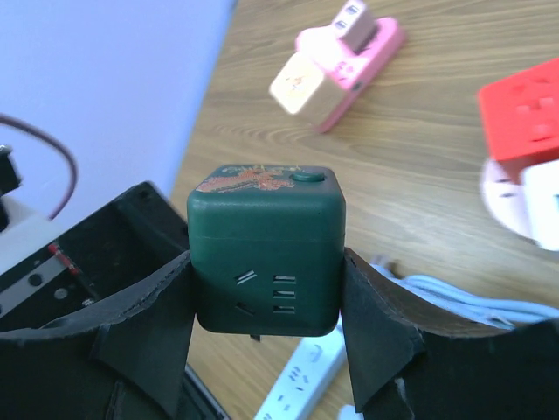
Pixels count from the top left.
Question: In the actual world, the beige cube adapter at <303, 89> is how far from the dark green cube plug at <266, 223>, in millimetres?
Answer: ~297 millimetres

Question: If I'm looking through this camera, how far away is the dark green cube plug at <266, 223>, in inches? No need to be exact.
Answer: ~5 inches

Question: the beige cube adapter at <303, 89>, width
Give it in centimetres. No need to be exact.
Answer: ~8 centimetres

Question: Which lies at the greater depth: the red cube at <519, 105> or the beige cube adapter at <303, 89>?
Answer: The beige cube adapter

